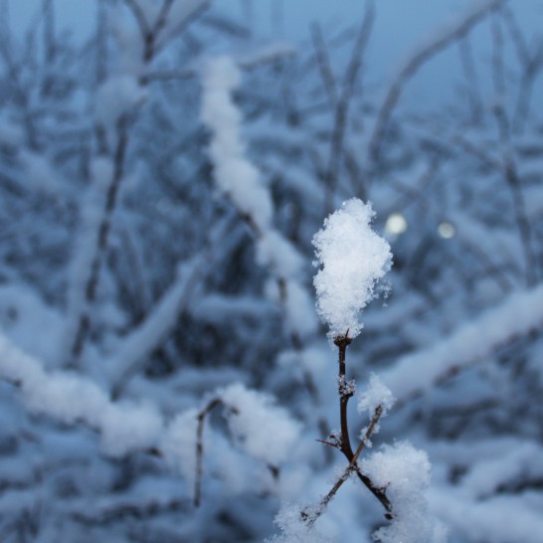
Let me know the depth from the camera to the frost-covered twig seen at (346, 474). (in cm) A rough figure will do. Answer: 17
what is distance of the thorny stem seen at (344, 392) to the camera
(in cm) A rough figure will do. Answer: 16
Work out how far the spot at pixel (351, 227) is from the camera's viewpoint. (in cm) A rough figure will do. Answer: 17
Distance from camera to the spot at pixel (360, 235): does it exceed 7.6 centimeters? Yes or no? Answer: Yes.
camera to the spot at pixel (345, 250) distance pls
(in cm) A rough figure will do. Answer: 17
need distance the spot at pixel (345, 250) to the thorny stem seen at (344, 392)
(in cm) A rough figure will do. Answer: 4
